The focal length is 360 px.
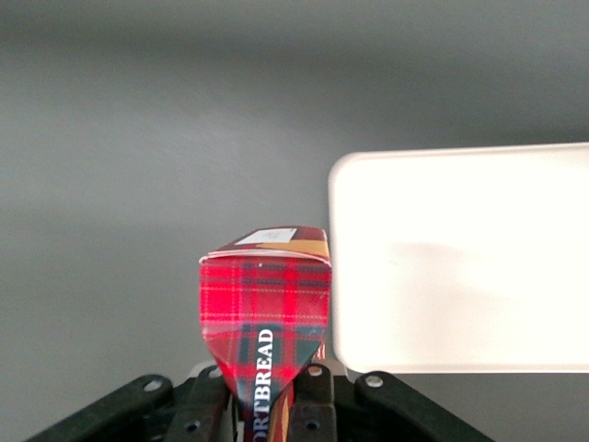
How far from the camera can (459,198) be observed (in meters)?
0.409

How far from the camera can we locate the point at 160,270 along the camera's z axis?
44.8 cm

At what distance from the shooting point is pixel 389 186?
0.413m

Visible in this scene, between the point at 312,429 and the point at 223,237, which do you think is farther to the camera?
the point at 223,237

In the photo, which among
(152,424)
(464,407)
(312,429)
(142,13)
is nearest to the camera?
(312,429)

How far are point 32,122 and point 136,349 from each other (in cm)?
31.2

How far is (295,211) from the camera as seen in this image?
1.405 feet

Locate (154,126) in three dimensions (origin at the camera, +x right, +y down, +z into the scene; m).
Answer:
(-0.172, -0.119, 0.428)

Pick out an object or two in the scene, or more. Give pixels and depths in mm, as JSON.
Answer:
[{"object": "box", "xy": [265, 295], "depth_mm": 104}]

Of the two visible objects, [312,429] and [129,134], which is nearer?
[312,429]

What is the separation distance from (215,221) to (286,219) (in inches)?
3.41

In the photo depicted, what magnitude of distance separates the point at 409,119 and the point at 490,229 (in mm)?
157

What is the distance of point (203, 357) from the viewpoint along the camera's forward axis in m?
0.458

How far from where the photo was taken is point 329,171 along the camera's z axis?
0.419 metres

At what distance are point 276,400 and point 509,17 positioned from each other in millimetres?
460

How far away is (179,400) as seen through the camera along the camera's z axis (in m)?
0.110

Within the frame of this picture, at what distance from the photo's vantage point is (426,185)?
41.0cm

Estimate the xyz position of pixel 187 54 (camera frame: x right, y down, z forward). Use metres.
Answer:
(-0.129, -0.200, 0.416)
